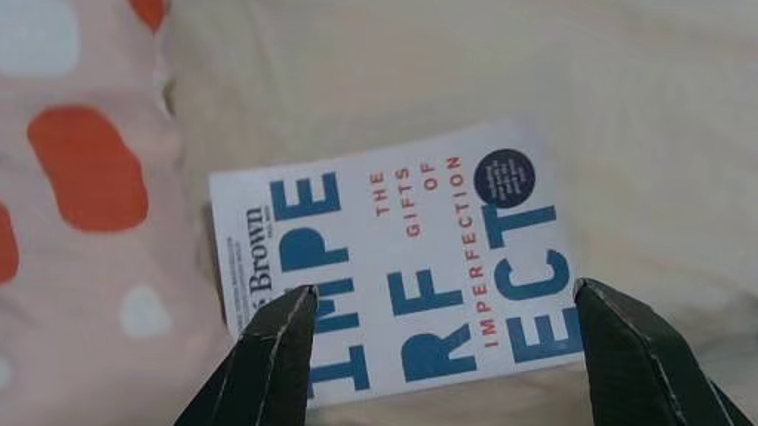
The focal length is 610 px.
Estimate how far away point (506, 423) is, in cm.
38.2
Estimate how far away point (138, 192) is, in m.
0.293
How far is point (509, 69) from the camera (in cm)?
40.5
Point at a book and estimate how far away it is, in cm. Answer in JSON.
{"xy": [430, 242], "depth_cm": 34.6}
